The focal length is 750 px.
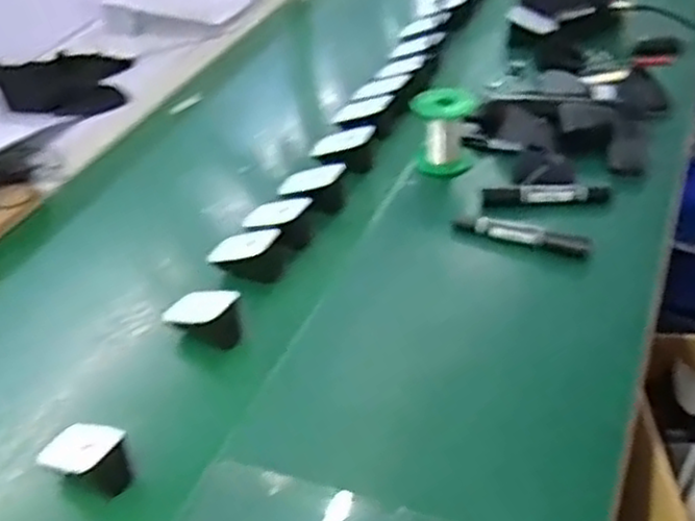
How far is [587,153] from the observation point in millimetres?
906

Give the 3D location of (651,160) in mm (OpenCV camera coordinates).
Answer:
(337, -101, 851)

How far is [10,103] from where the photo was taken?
1.091 meters

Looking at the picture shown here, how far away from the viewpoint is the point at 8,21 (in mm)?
1163

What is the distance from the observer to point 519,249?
30.68 inches

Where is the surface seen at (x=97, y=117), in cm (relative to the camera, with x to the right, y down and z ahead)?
(-34.0, -18.2, 108.0)

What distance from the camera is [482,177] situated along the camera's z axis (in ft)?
2.910

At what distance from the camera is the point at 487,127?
36.65 inches

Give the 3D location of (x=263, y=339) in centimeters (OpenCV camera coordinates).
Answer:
(-8.1, 8.1, 71.7)

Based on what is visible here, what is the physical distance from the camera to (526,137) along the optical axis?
917 mm

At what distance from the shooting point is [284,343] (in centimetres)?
72.2

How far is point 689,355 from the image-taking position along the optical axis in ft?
2.653
